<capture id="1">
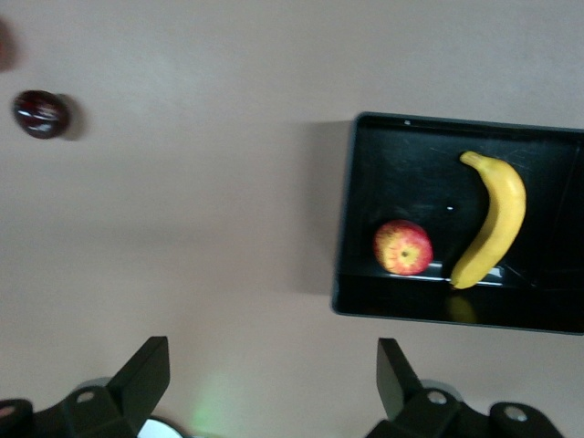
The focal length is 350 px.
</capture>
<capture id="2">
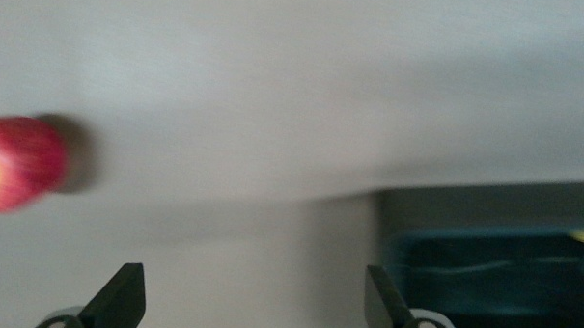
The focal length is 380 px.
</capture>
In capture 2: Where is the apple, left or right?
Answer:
Left.
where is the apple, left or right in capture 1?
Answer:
Right.
